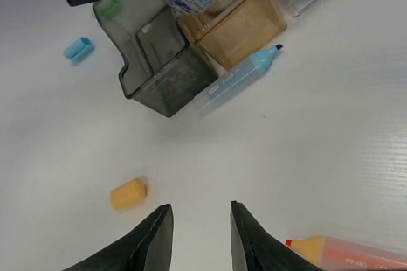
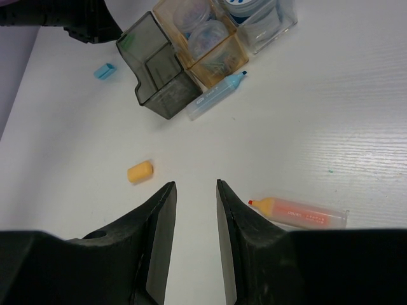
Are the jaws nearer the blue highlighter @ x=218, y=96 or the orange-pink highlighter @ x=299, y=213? The orange-pink highlighter
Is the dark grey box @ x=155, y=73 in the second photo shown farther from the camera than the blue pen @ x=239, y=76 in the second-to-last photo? Yes
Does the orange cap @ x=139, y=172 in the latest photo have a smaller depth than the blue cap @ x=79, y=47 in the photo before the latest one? Yes
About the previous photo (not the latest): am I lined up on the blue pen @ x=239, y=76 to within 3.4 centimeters No
